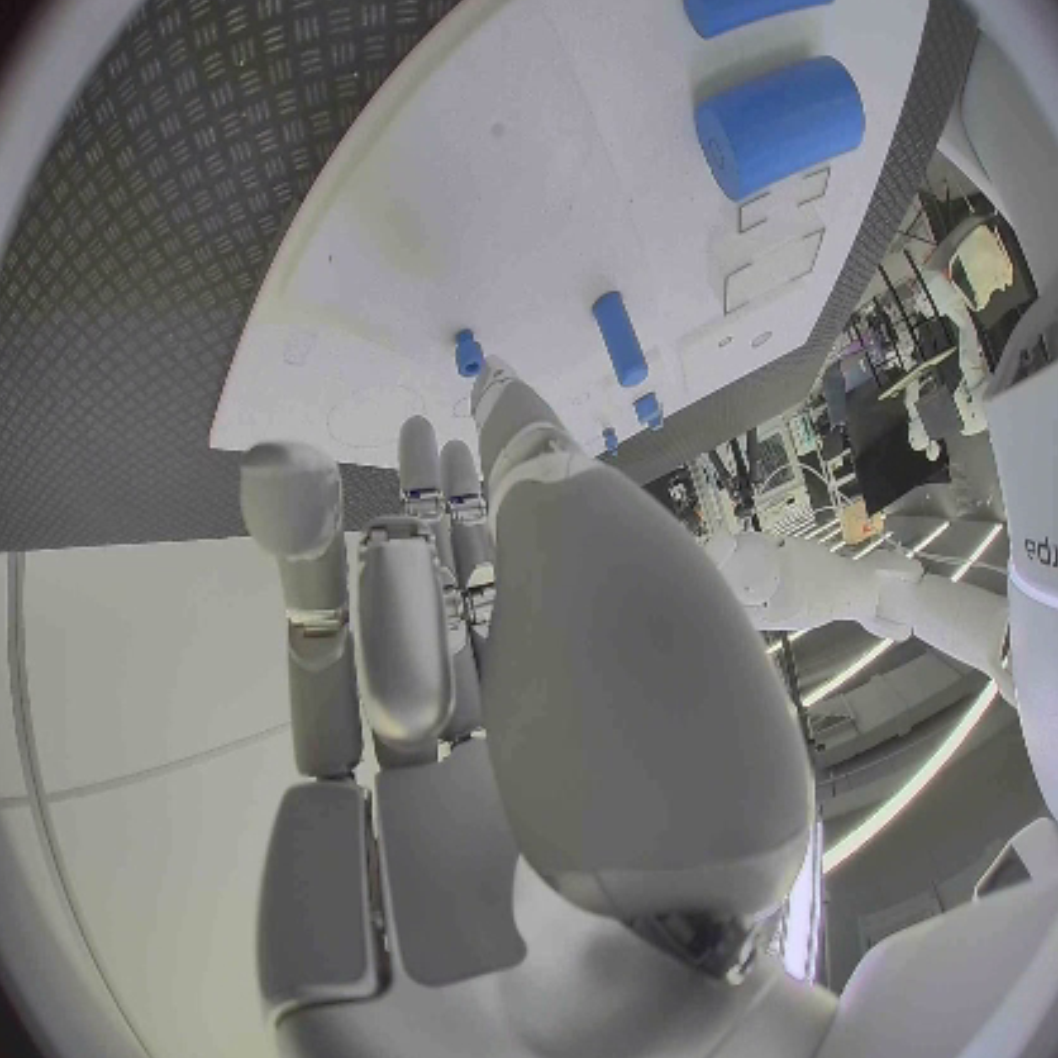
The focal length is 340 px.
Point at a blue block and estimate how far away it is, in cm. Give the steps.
Location: (618, 335)
Endpoints: (604, 297), (637, 382)
Span in the image = sqrt((637 - 604)^2 + (382 - 297)^2) = 91 px
Real span: about 4.0 cm
Distance = focal length * real span / span in the image = 340 * 4.0 / 91 = 14.9 cm
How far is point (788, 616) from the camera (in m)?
0.36
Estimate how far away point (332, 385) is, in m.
0.15
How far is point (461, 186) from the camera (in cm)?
8.9
